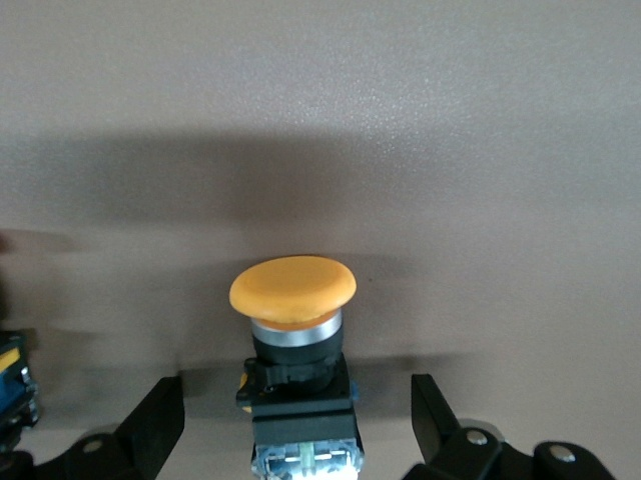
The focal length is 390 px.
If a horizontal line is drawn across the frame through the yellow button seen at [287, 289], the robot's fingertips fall below it.
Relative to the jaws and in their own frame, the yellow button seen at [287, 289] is 0 inches to the left, 2 inches up and 2 inches back.
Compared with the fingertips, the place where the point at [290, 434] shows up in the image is lower.
